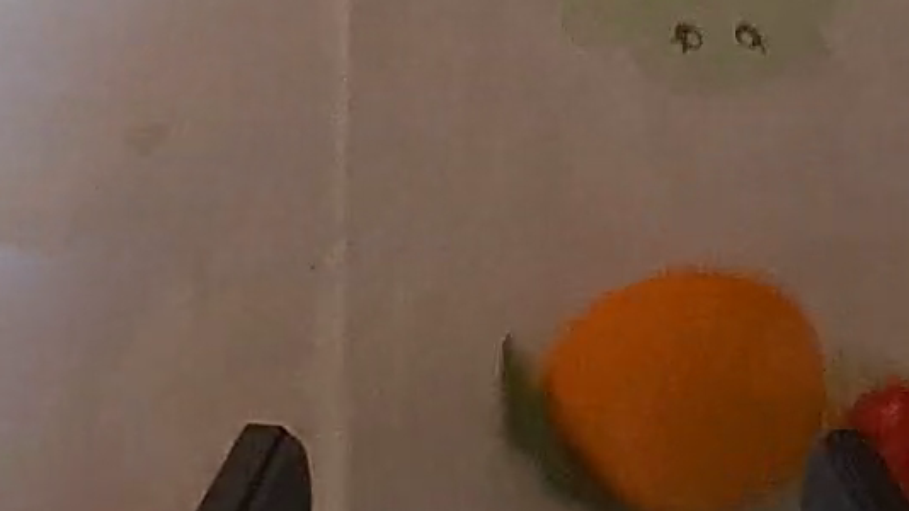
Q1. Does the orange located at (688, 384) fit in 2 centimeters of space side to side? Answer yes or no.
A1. no

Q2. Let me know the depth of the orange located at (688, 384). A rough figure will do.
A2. around 14 centimeters

